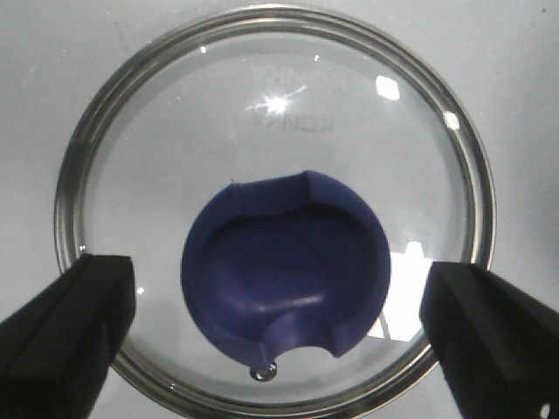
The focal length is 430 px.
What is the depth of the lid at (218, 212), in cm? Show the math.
Real size ≈ 17.7 cm
Edges: (55, 212), (493, 212)
Size in the image = 493 − 55 = 438 px
Depth = focal length × real size / size in the image = 430 × 17.7 / 438 = 17.4 cm
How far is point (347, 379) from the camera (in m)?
0.19
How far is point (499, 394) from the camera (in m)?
0.07
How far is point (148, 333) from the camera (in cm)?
18.5
